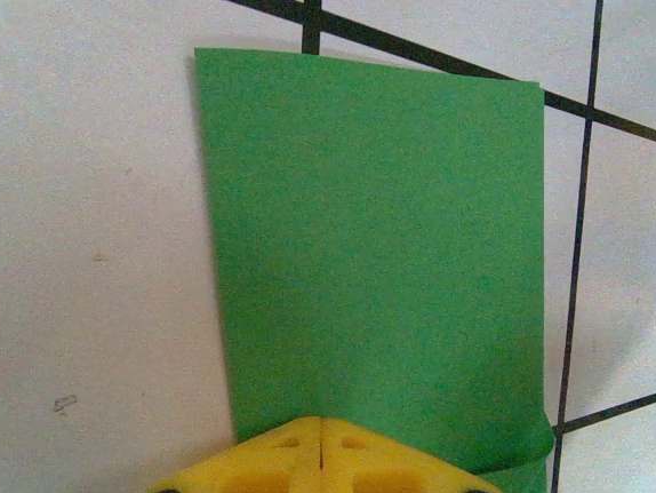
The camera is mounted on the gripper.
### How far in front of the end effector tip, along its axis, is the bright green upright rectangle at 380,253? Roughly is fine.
2 centimeters ahead.

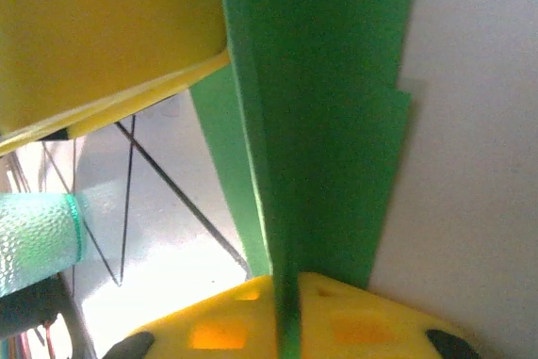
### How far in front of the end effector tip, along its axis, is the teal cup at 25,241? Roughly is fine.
13 centimeters ahead.

